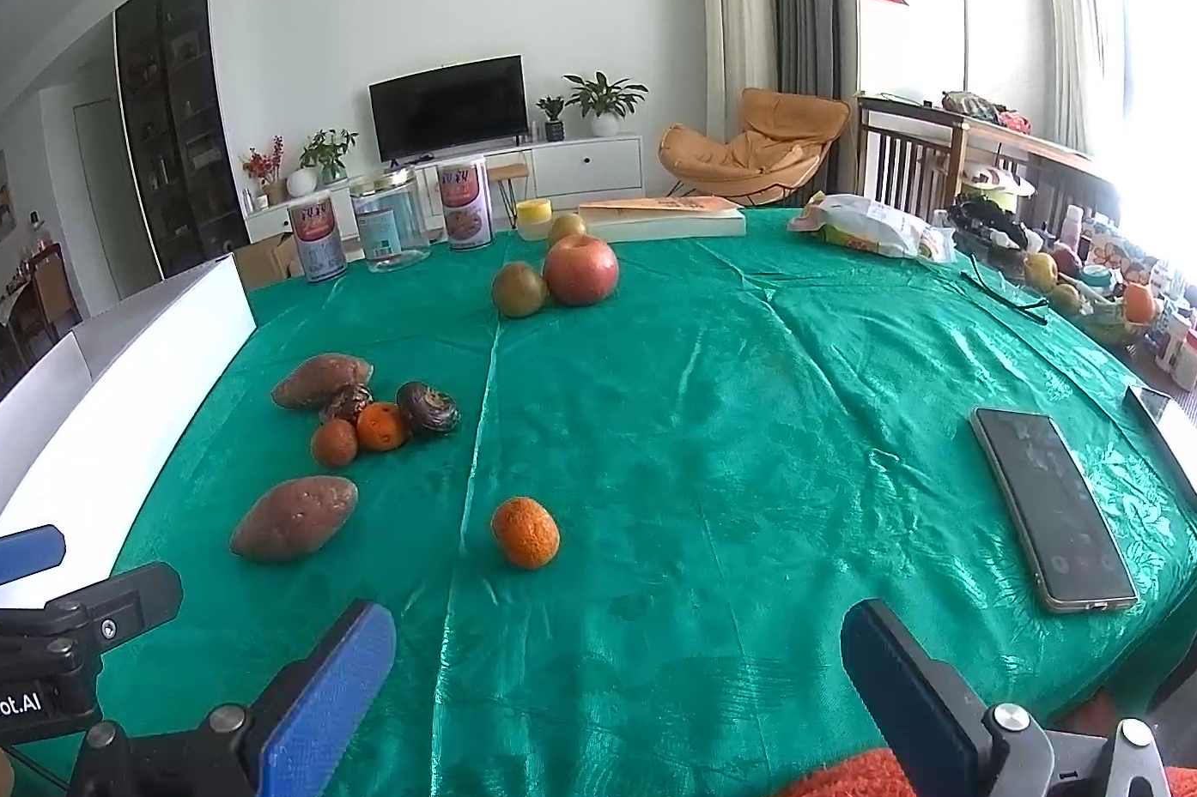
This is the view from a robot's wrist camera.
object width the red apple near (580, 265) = 6.5 cm
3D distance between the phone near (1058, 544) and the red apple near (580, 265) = 40.6 cm
